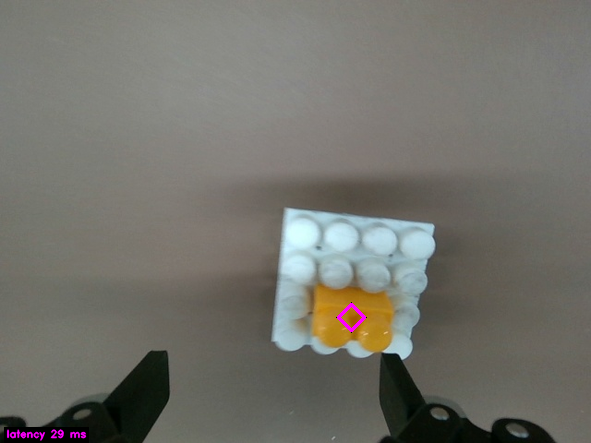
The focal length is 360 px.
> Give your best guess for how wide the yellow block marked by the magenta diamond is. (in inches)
The yellow block marked by the magenta diamond: about 2.5 inches.
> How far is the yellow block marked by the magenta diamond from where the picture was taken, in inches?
Roughly 11.3 inches.
